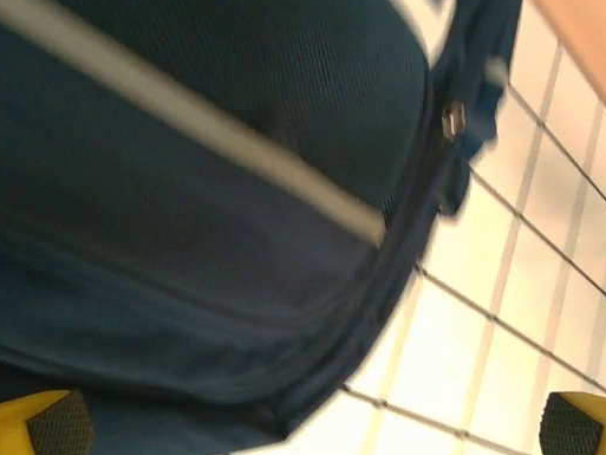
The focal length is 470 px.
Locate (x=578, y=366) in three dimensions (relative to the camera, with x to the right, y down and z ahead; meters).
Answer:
(0.290, 0.147, 0.480)

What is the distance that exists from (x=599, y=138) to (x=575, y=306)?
0.194m

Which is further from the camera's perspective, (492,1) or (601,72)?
(601,72)

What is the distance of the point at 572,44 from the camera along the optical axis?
1.607 ft

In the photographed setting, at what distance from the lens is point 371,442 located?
314 mm

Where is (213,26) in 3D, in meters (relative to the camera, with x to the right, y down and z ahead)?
(-0.029, -0.066, 0.156)

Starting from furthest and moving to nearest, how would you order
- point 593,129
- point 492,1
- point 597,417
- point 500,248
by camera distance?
point 593,129 > point 500,248 > point 492,1 > point 597,417

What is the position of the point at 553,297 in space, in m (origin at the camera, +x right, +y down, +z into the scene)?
(0.248, 0.069, 0.456)

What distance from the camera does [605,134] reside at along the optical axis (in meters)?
0.532

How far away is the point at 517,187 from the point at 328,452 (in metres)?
0.289

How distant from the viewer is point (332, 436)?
0.295 m

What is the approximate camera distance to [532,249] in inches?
17.18

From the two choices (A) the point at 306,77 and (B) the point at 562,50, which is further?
(B) the point at 562,50

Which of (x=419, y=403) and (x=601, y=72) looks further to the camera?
(x=601, y=72)

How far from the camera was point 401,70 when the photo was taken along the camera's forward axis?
20.5cm

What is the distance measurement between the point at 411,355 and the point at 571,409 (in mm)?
265

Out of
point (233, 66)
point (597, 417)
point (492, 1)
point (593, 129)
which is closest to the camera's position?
point (597, 417)

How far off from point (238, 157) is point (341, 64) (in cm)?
5.8

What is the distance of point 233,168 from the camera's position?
0.549 ft

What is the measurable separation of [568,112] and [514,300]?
0.216 meters

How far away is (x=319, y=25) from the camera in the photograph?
0.178 metres

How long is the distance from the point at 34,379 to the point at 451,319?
0.972 ft

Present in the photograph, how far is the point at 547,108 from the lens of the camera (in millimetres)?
461
